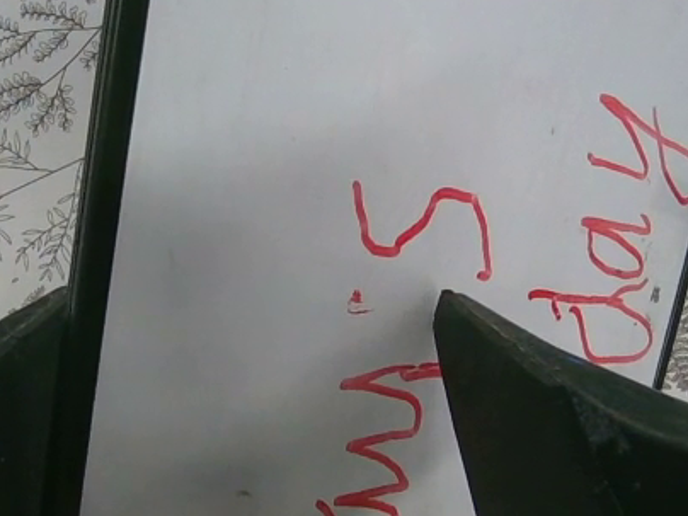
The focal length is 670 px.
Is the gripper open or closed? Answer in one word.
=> Open
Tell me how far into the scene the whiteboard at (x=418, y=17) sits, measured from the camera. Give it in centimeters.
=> About 13.9 cm.
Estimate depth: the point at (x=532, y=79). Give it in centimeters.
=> About 16.5 cm.
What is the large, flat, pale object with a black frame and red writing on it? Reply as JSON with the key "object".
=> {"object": "whiteboard"}
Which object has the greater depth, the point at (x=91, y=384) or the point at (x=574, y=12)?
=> The point at (x=574, y=12).
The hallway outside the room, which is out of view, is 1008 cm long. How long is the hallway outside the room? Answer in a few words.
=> 1008 cm
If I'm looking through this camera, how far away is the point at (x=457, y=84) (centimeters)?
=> About 15.0 cm.
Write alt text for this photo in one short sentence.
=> Red handwriting on a black-framed whiteboard, seen sideways between two dark gripper fingers.
